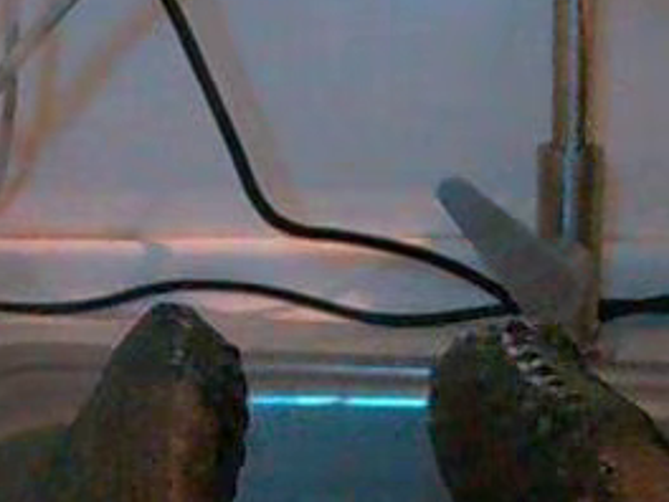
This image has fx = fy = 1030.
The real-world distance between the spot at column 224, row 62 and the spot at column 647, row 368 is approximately 8.8 inches.
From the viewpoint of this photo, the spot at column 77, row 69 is 18.5 inches away.
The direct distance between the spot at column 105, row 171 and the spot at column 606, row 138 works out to 9.2 inches.
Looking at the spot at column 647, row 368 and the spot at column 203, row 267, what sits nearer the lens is the spot at column 647, row 368.
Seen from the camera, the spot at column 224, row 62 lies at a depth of 18.0 inches.
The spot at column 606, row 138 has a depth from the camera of 17.8 inches.
